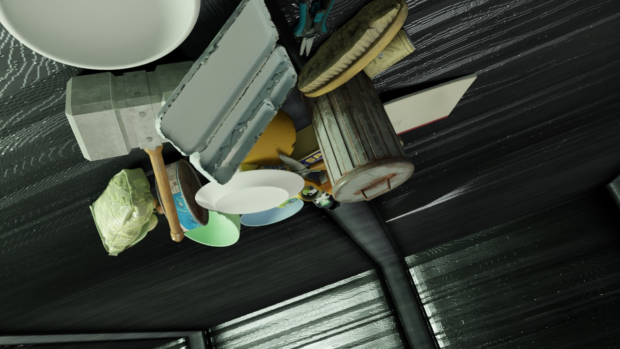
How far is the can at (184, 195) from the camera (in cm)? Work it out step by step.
Opposite edges: (179, 159), (197, 227)
Real size ≈ 12.9 cm
Apparent size = sqrt((197 - 179)^2 + (227 - 159)^2) = 70 px
Focal length ≈ 440 px
Depth = focal length * real size / apparent size = 440 * 12.9 / 70 = 81.1 cm
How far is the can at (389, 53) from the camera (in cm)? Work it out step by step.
Opposite edges: (369, 77), (409, 37)
Real size ≈ 8.6 cm
Apparent size = sqrt((409 - 369)^2 + (77 - 37)^2) = 57 px
Depth = focal length * real size / apparent size = 440 * 8.6 / 57 = 66.4 cm
